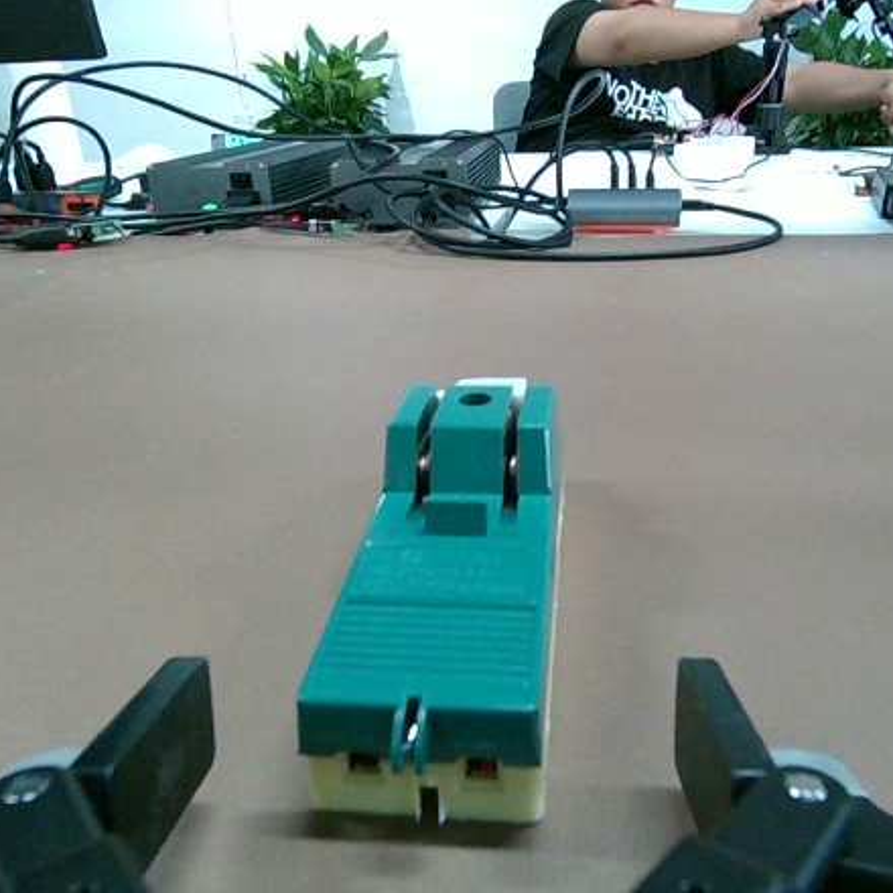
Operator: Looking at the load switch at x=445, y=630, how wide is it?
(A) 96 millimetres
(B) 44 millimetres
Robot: B
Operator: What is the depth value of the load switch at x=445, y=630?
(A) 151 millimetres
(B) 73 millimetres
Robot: A
